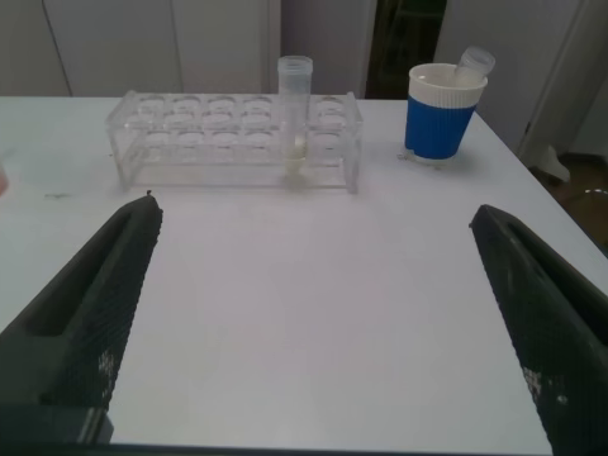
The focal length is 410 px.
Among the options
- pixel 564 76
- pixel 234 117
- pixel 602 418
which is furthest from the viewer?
pixel 564 76

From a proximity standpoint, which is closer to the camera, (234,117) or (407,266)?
(407,266)

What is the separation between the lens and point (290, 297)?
1.013 feet

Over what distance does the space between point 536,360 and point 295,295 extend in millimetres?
225

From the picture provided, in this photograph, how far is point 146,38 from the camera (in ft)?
4.170

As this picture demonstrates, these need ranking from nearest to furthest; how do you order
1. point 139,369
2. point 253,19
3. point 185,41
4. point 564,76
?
point 139,369
point 253,19
point 185,41
point 564,76

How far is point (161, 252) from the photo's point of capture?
340mm

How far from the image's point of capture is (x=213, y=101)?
1.405ft

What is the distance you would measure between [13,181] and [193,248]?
235 millimetres

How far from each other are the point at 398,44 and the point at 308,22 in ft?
6.271

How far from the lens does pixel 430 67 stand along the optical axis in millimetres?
457

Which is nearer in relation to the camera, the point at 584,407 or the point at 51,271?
the point at 584,407

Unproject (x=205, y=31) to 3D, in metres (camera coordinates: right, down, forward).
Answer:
(-0.283, -0.565, 1.166)

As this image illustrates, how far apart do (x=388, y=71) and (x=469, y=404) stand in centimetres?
291.2

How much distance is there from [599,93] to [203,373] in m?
2.050

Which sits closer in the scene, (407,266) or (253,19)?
(407,266)

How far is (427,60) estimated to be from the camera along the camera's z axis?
2.807 m

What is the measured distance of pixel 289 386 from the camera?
0.831ft

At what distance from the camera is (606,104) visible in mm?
1755

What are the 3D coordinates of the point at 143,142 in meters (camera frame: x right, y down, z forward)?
(-0.153, -0.081, 0.383)

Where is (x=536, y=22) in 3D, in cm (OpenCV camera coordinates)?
(75.3, -66.8, 137.2)

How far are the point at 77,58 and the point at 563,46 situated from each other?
1589mm

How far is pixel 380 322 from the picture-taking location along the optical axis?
0.967 ft
